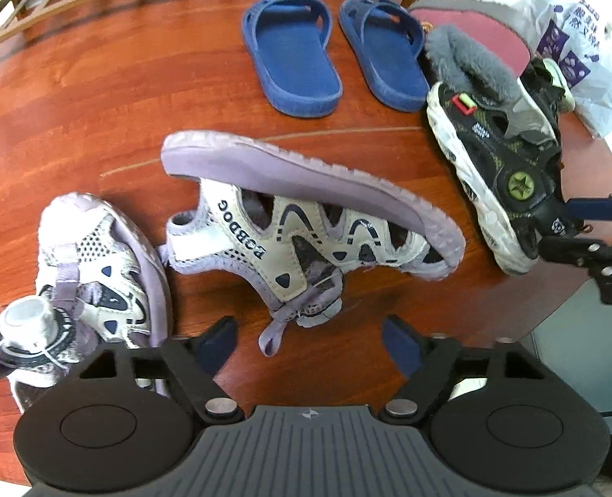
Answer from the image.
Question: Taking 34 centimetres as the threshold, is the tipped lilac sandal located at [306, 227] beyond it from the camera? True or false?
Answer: False.

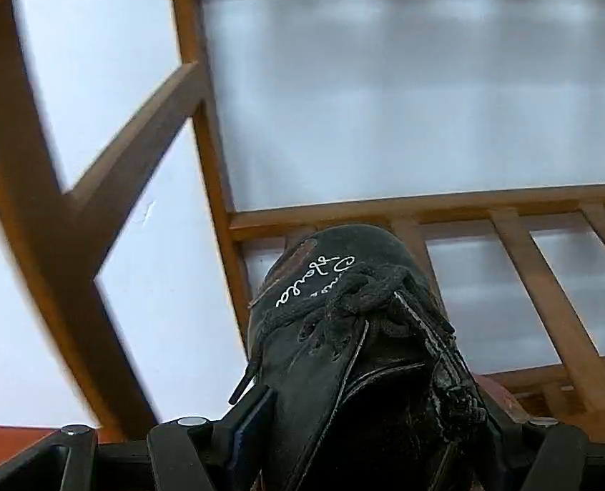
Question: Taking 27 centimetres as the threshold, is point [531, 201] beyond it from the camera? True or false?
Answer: True.

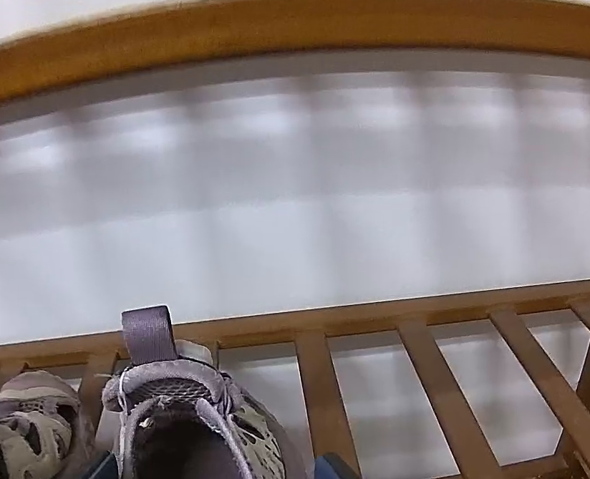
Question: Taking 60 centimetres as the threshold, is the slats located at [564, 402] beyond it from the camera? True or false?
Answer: False.

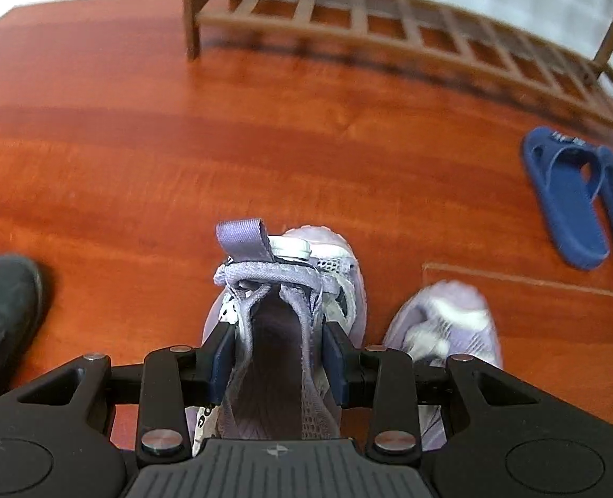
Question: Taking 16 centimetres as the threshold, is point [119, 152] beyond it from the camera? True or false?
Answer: True.

